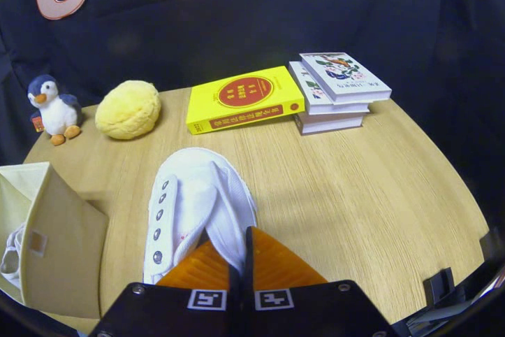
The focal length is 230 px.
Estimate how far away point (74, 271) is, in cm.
19.6
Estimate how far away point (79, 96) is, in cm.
78.9
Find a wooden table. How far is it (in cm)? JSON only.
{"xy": [366, 204], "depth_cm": 31.2}
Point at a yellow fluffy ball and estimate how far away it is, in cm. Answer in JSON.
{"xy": [128, 110], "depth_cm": 45.7}
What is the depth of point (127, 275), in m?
0.256
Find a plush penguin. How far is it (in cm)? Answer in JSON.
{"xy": [53, 110], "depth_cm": 48.8}
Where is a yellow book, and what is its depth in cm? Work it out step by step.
Location: (244, 100)
Endpoints: (187, 111), (299, 87)
Size in pixels = √((299 - 187)² + (111 - 87)²) = 115 px
Real size ≈ 25.2 cm
Distance = focal length · real size / size in pixels = 230 · 25.2 / 115 = 50.4 cm
